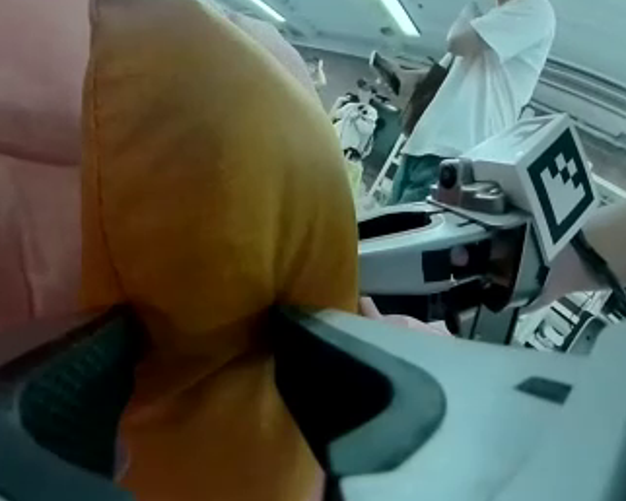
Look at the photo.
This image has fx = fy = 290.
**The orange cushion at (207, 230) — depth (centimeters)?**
8.4 cm

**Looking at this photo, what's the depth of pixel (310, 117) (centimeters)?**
10.5 cm

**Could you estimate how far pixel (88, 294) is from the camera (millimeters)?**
80 mm

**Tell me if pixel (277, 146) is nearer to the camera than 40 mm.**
no

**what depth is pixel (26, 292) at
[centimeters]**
13.1 cm

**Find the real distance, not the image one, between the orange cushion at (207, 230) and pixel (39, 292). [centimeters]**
15.5 cm

